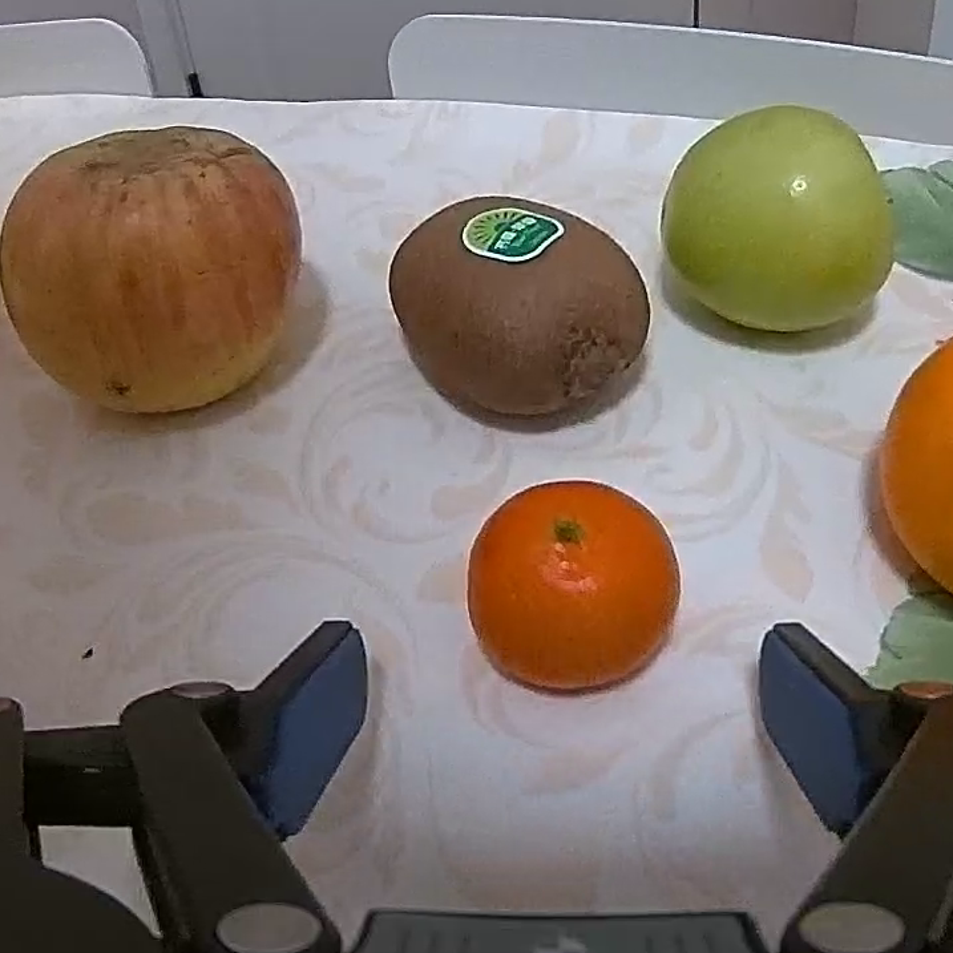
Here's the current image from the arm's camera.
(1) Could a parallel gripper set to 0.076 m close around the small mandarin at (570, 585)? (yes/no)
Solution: yes
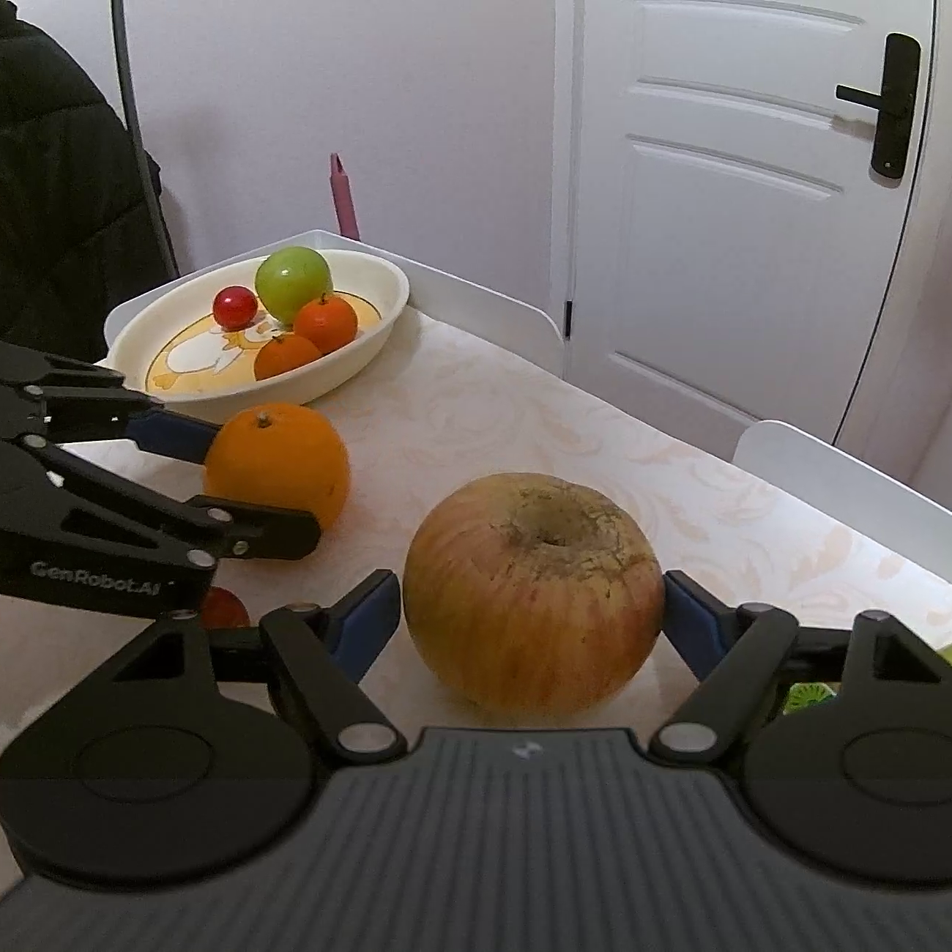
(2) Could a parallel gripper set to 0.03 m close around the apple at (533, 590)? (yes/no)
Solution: no
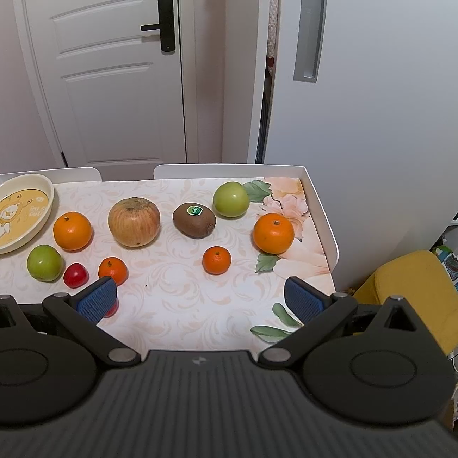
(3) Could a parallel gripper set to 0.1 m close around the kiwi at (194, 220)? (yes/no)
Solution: yes
